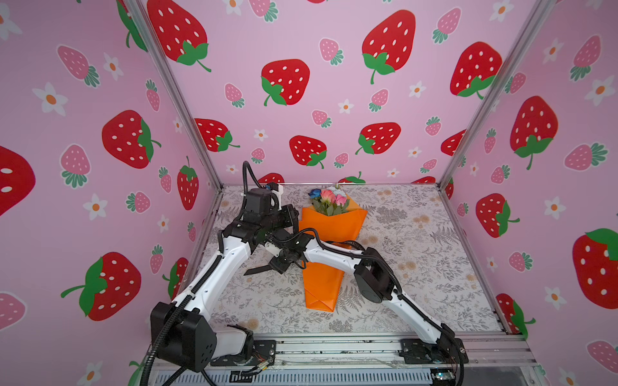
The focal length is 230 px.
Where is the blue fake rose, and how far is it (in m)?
(314, 193), 1.139 m
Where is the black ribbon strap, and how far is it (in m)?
(269, 268), 0.947 m
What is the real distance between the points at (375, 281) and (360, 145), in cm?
69.6
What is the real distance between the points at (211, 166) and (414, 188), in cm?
104.3
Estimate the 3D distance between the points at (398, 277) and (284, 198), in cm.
64.4
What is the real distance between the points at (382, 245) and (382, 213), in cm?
18.4
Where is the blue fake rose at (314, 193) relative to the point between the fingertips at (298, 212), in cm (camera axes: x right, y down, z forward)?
5.2, -8.6, 33.1
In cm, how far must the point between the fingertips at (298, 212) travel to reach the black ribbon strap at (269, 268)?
29.6
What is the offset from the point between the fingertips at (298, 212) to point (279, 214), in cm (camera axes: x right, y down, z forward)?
-4.6, 0.1, -10.7
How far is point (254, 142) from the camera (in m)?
1.083
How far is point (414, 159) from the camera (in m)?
1.167
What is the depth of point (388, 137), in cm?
107.7
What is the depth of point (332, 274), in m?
0.888
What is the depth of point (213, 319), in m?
0.825
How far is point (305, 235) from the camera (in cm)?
74.4
